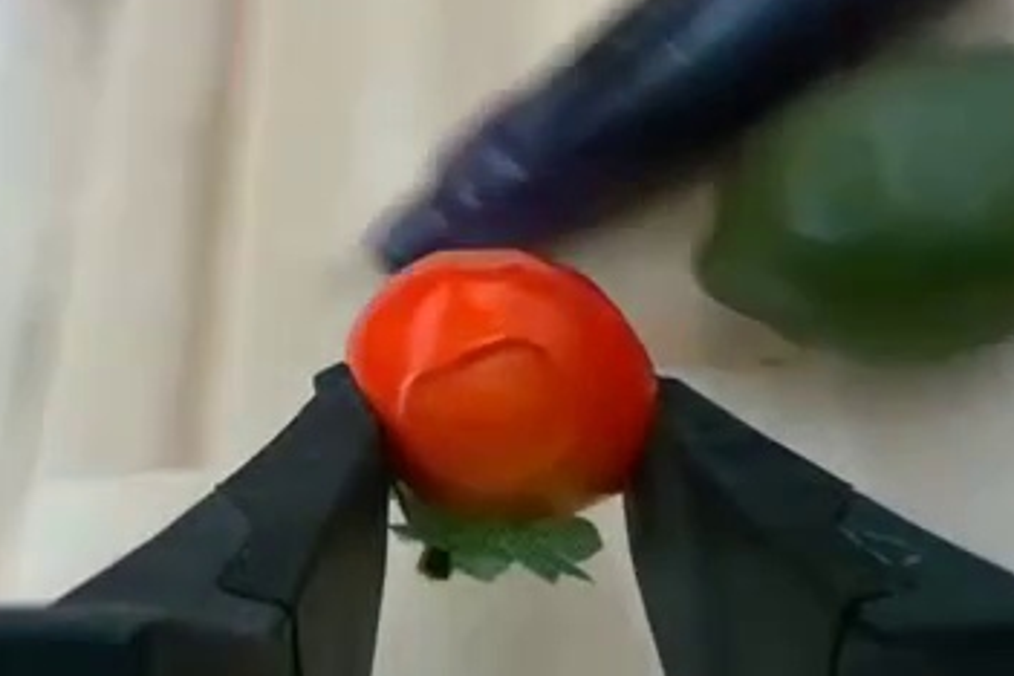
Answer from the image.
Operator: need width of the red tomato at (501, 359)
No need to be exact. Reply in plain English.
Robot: About 3 centimetres, judging by the image.
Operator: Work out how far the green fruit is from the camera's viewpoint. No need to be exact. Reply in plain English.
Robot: Roughly 15 centimetres.
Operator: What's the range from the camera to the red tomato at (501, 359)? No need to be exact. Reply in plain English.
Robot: Approximately 9 centimetres.
